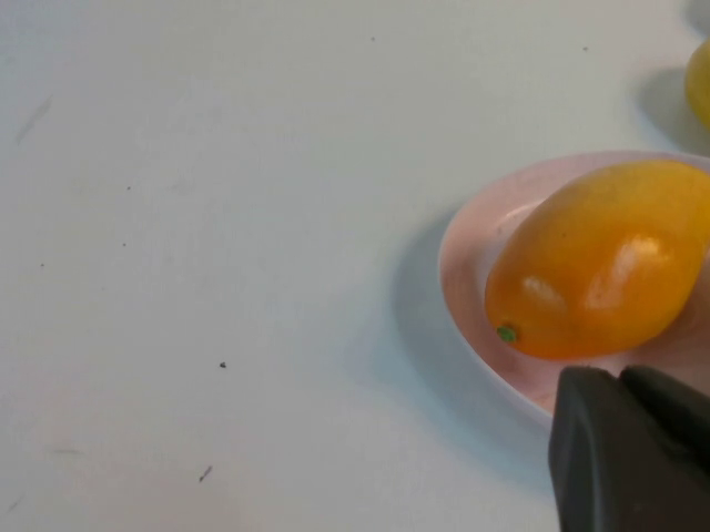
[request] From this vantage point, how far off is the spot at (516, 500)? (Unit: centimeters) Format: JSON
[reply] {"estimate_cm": 23.3}
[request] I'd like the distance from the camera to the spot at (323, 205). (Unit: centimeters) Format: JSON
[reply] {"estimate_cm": 36.9}
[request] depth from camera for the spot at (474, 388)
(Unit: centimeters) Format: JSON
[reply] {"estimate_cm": 26.9}
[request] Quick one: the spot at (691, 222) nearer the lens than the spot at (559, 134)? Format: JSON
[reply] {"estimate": true}
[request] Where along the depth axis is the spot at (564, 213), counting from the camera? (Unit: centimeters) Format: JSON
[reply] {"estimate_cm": 26.6}
